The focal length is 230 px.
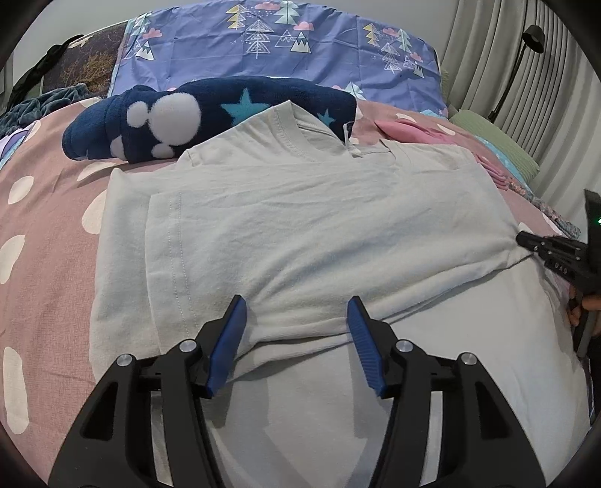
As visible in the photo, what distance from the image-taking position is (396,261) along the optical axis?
137mm

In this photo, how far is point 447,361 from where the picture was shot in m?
0.06

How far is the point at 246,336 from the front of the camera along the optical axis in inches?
3.79

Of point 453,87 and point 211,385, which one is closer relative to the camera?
point 211,385

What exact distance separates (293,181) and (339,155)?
9.0cm

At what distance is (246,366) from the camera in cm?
8.9

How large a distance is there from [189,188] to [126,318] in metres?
0.10

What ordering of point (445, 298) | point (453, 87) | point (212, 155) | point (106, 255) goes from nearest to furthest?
point (106, 255) < point (445, 298) < point (212, 155) < point (453, 87)

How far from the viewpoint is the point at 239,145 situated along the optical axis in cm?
20.7

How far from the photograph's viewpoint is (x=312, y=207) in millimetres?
153

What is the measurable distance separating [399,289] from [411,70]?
115.5 cm

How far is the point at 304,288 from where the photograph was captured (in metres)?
0.12

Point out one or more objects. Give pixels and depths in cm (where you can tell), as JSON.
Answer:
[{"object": "blue patterned pillow", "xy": [281, 44]}, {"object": "pale grey-green long-sleeved shirt", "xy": [301, 226], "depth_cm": 14.0}]

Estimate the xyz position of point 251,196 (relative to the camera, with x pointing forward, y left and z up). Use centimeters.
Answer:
(15.1, 3.1, 3.1)

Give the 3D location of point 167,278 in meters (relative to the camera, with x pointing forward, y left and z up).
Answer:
(0.097, 0.062, -0.017)

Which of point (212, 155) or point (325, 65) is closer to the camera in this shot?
point (212, 155)

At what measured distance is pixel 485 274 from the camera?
5.79 inches

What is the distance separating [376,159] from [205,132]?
19.3 centimetres
